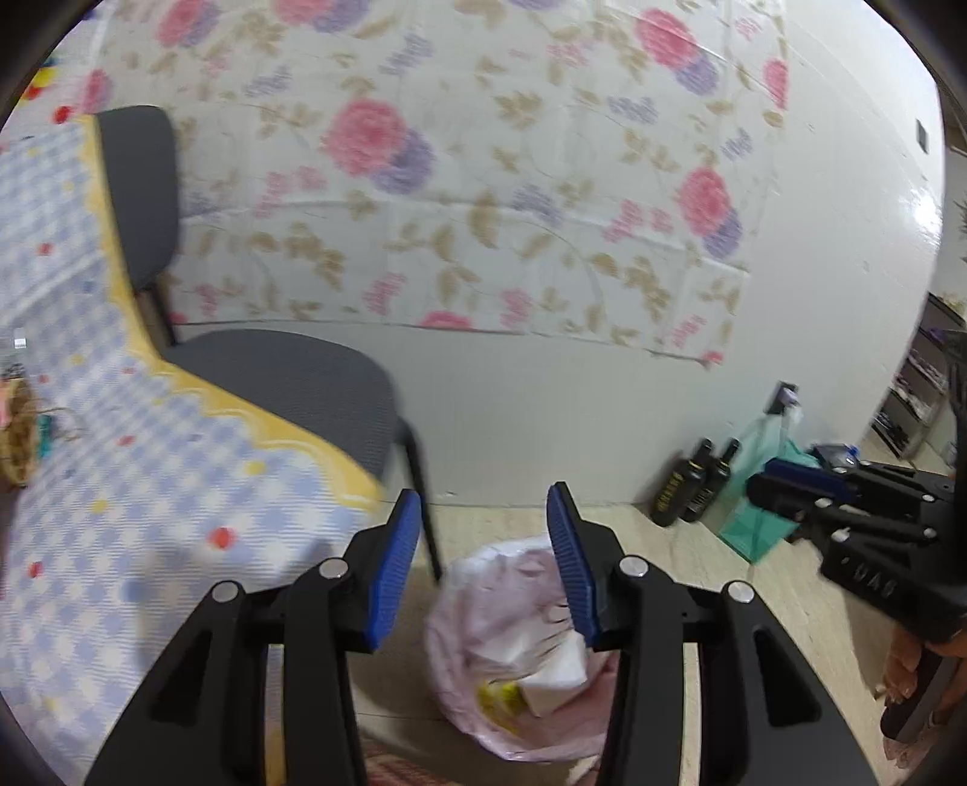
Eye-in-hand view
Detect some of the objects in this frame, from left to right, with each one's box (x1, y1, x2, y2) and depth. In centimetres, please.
1. trash bin: [425, 536, 618, 762], 36.8 cm
2. black bottle: [651, 440, 713, 527], 71.0 cm
3. black bottle: [681, 439, 740, 522], 71.4 cm

